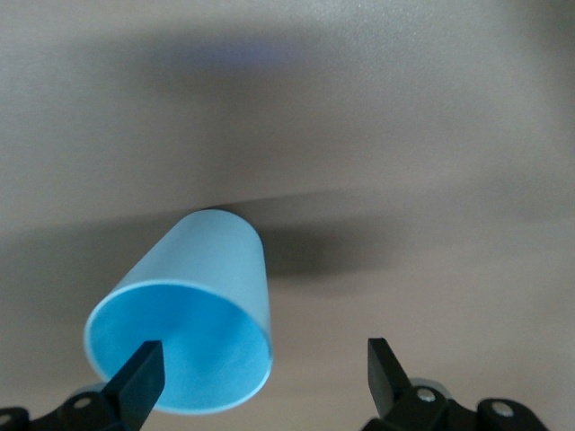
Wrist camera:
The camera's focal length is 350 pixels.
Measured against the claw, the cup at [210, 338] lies left.
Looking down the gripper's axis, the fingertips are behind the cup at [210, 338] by 24 mm.
